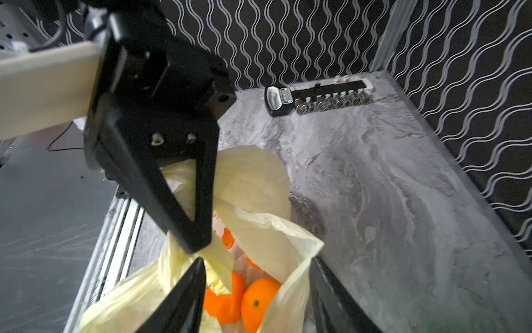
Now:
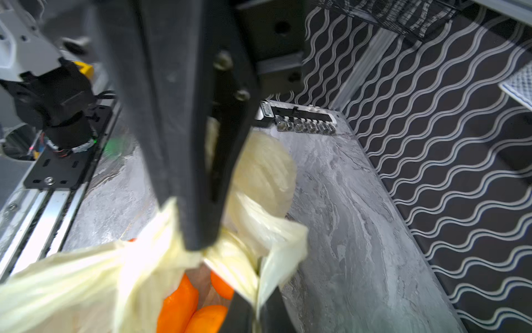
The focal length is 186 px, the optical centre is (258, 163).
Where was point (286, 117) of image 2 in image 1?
[307, 98]
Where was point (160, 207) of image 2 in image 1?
moved
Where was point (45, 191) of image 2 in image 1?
[127, 199]
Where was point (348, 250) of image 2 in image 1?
[379, 232]
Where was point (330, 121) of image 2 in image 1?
[364, 88]
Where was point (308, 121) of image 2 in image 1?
[335, 95]
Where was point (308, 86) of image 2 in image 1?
[336, 55]
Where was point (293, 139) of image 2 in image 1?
[317, 119]
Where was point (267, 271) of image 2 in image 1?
moved
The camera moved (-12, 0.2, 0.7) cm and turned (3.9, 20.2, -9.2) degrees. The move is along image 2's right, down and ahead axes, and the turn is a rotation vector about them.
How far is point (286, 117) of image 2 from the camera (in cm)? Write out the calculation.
Match in image 1: (307, 98)
Lens distortion: small
Corrected for the turn = (307, 98) rotated by (-3.9, -20.2, 9.2) degrees = (248, 117)
Disparity in x = 248 − 286 = -38 px
Pixels from centre = 248 − 258 = -10 px
Depth = (focal length × move right − pixels from centre × move ahead) ÷ disparity = (186 × (-12) − (-10) × 0.7) ÷ (-38) = (-2232 − (-7)) ÷ (-38) = -2225 ÷ (-38) = 58.6 cm
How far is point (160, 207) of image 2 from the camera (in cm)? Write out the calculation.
Match in image 1: it moved, so can't triangulate
Depth ≈ 6.3 cm
